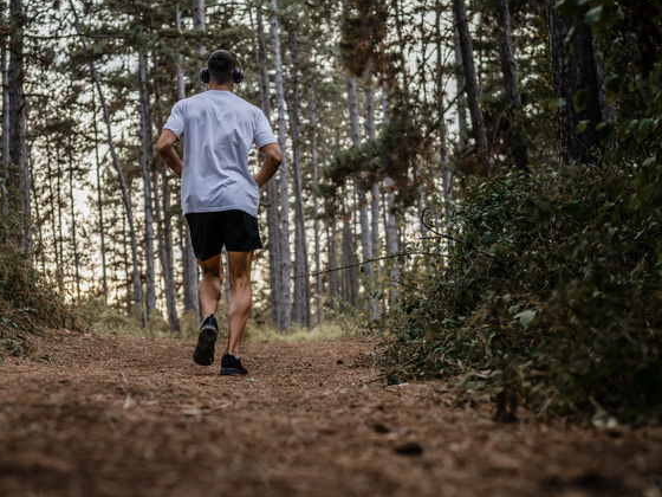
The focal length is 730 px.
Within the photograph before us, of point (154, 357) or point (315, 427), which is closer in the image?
point (315, 427)

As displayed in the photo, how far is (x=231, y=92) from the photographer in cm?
571

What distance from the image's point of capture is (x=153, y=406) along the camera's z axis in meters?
3.00

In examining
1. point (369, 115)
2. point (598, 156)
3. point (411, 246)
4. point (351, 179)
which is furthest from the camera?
point (369, 115)

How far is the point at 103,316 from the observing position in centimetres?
1260

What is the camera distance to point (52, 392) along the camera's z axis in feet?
10.2

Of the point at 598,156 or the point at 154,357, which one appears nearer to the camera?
the point at 598,156

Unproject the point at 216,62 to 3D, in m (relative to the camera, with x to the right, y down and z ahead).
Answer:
(-0.90, -1.46, 5.59)

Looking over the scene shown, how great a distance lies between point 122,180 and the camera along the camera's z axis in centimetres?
1904

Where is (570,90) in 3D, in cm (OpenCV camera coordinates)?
(191, -129, 615)

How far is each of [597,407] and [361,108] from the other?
3284 cm

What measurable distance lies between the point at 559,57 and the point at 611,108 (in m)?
0.59

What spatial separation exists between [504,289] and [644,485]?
2.72m

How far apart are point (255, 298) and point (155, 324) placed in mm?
21820

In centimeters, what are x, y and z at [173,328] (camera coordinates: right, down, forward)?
(-347, 175, 1578)

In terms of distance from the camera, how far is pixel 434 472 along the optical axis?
2.09 metres

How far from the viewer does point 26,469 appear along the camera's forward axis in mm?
1778

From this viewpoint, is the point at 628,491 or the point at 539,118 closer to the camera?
the point at 628,491

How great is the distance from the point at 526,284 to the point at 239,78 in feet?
9.01

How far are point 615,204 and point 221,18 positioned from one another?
2013 cm

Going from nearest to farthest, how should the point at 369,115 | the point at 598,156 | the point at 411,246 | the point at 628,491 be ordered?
the point at 628,491, the point at 598,156, the point at 411,246, the point at 369,115

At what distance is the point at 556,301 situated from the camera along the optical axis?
129 inches

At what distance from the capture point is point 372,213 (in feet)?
101
